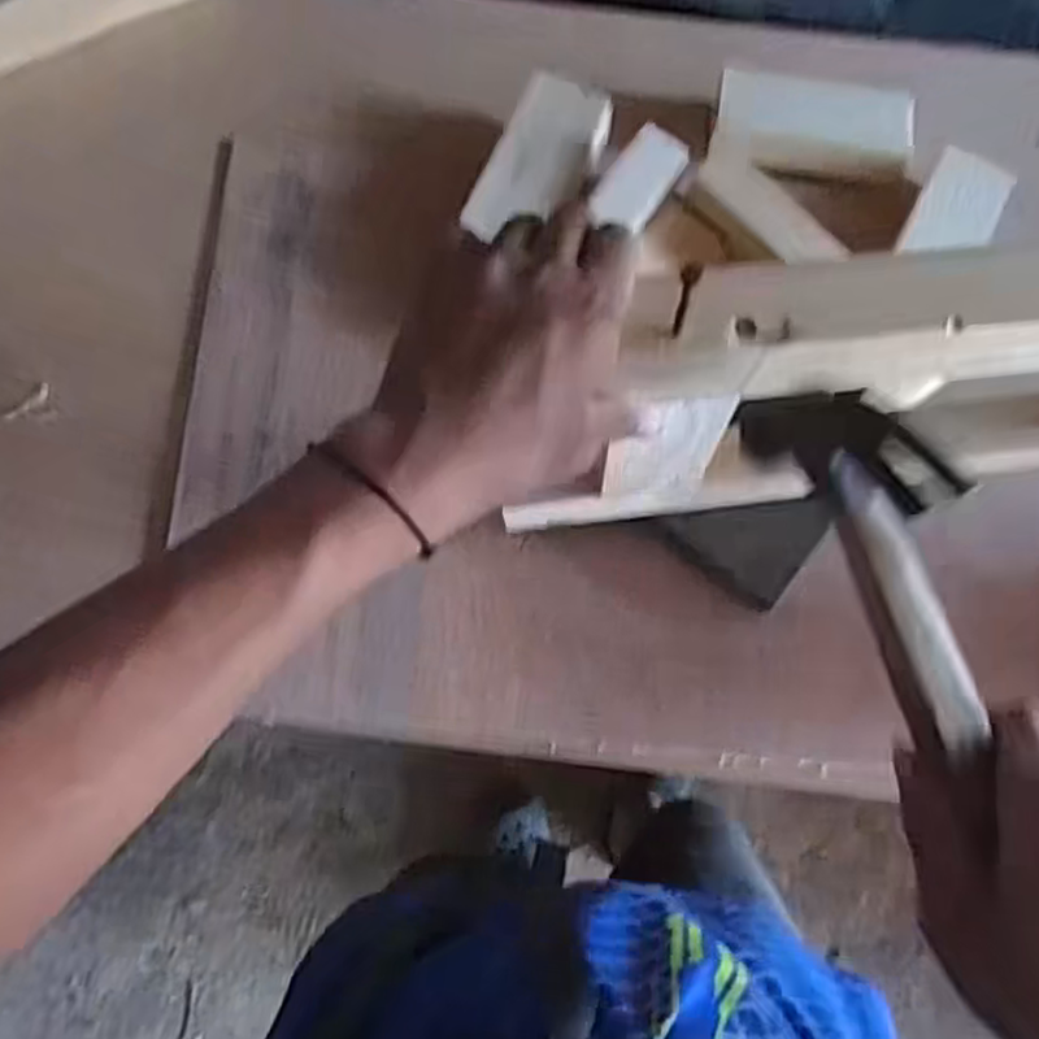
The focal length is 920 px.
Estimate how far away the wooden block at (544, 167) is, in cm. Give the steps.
Endpoints: (574, 81), (489, 243)
Real size ≈ 13.3 cm
Apparent size = √((574 - 489)² + (243 - 81)²) = 183 px
Distance = focal length · real size / apparent size = 920 · 13.3 / 183 = 66.9 cm
